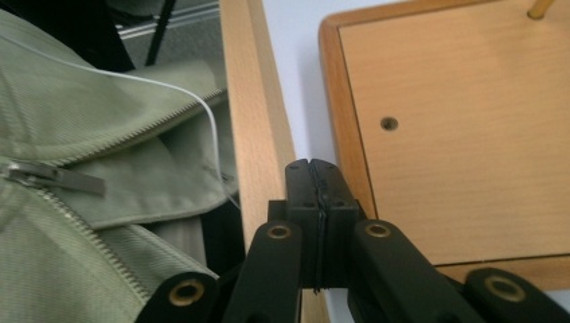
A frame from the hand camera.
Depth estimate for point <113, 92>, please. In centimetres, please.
17.1 centimetres
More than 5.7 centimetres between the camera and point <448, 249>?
Yes
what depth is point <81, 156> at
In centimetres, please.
13.4 centimetres
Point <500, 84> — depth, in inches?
4.4 inches
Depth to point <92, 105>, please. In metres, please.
0.154 metres
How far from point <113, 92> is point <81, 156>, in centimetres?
5.4 centimetres
